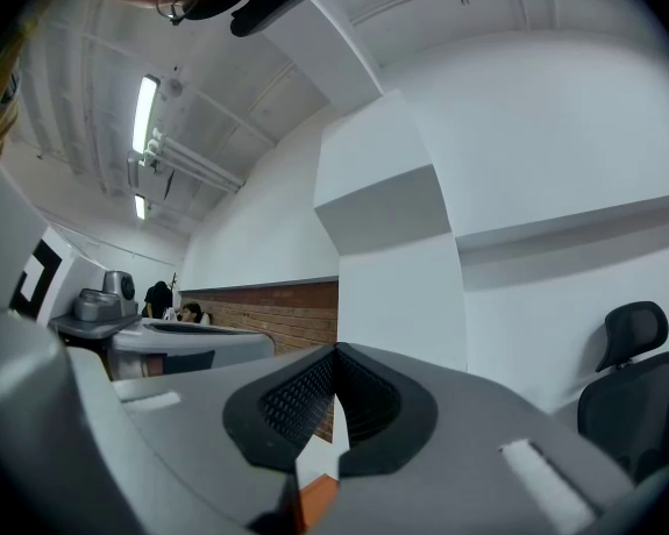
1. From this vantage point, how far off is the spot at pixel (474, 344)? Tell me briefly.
Looking through the camera, the spot at pixel (474, 344) is about 47.2 centimeters away.
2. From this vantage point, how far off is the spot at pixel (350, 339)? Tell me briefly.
Looking through the camera, the spot at pixel (350, 339) is about 57.1 centimeters away.
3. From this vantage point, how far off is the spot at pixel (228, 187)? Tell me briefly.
Looking through the camera, the spot at pixel (228, 187) is about 209.4 centimeters away.
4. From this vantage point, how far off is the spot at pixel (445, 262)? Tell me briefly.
Looking through the camera, the spot at pixel (445, 262) is about 44.2 centimeters away.
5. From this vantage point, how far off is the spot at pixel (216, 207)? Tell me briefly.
Looking through the camera, the spot at pixel (216, 207) is about 278.6 centimeters away.
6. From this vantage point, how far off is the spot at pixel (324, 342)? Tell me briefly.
Looking through the camera, the spot at pixel (324, 342) is about 87.0 centimeters away.
